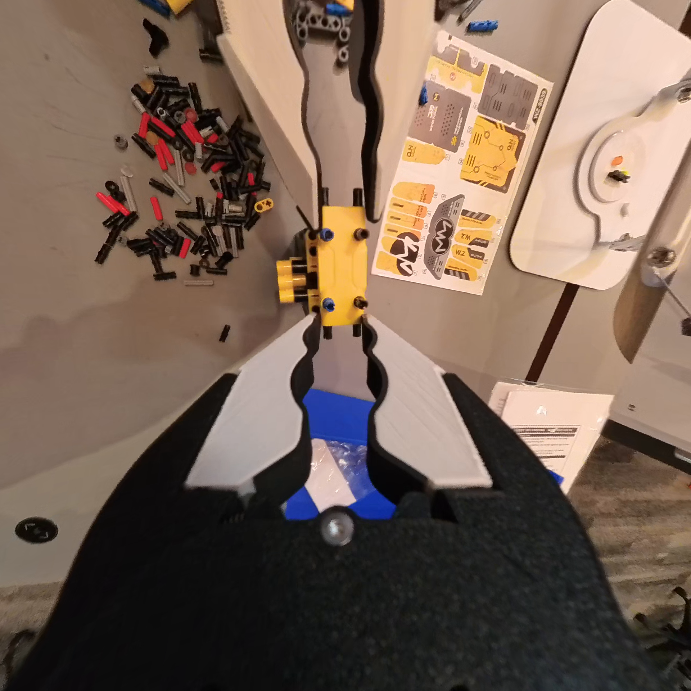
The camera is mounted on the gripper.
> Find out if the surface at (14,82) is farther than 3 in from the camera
Yes.
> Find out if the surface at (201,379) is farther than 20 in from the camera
No.
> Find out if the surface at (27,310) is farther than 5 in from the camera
Yes.
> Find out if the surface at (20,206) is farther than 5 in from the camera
Yes.
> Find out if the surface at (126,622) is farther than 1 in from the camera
Yes.
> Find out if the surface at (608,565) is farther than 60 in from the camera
Yes.
